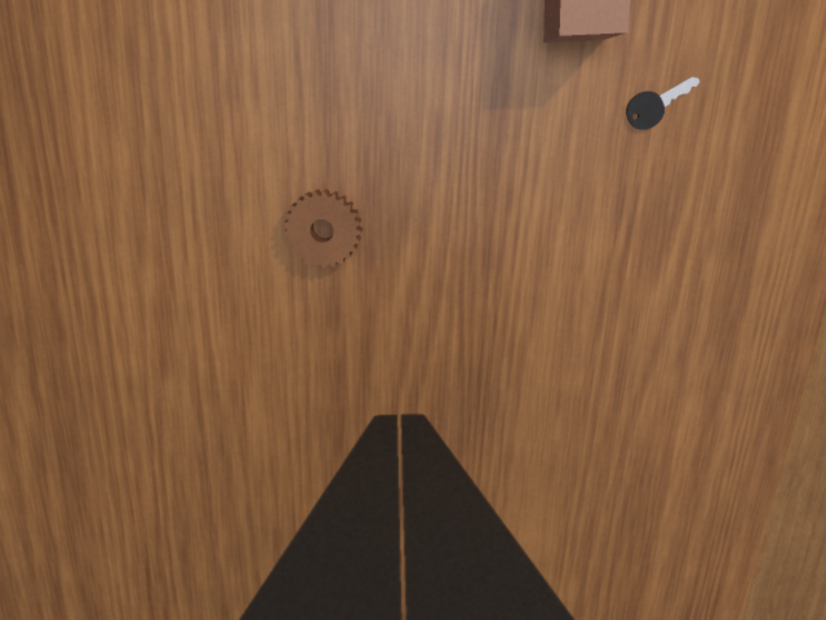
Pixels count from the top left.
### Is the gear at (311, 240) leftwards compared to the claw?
Yep.

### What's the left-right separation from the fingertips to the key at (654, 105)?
Right 16.4 cm.

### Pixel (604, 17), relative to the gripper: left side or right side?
Right.

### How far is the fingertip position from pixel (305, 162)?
31.0 cm.

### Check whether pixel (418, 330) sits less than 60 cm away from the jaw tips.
Yep.

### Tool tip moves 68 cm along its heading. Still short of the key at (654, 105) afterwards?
Nope.

